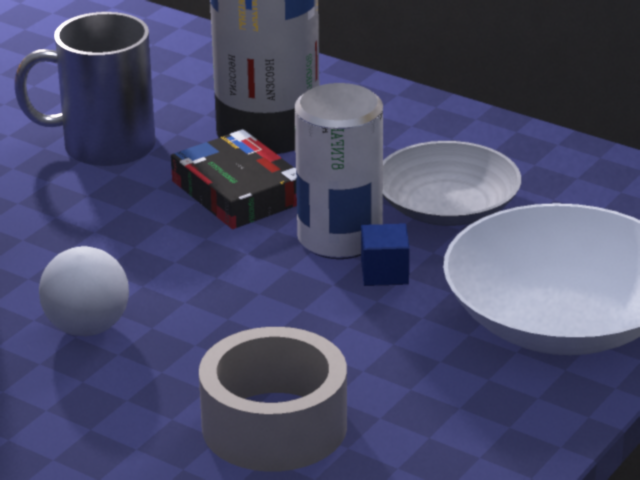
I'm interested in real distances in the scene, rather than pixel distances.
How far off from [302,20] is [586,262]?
12.27 inches

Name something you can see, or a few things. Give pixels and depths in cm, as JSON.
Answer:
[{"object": "bowl", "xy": [551, 277], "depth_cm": 160.1}, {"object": "ball", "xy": [83, 291], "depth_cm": 151.2}]

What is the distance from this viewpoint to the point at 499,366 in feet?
4.971

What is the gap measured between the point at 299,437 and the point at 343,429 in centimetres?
4.6

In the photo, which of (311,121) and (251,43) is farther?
(251,43)

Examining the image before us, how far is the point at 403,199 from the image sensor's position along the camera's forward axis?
5.569 ft

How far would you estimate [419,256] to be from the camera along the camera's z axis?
5.373ft

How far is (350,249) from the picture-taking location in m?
1.627

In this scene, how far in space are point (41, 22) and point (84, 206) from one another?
1.101 feet

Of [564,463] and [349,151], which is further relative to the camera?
[349,151]

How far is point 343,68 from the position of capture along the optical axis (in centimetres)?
189.9

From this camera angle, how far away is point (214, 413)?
55.72 inches

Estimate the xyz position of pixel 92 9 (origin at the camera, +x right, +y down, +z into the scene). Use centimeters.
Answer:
(-21.4, -21.7, 200.5)

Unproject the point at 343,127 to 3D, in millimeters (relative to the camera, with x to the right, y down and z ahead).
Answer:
(17, -83, 1569)

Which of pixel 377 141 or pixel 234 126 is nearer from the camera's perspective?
pixel 377 141

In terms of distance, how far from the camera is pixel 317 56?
1.761 metres

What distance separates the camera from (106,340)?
1.549 meters

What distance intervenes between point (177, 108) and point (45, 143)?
4.82 inches
